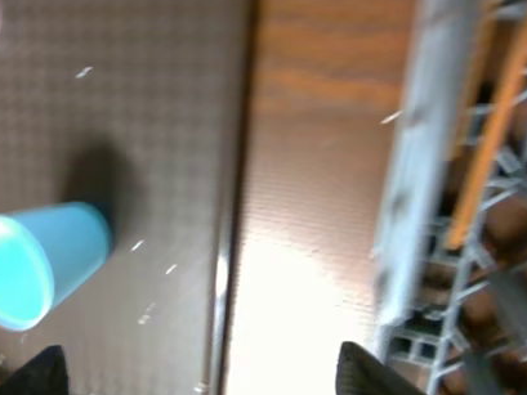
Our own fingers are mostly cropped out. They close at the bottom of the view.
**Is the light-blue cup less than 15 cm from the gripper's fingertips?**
no

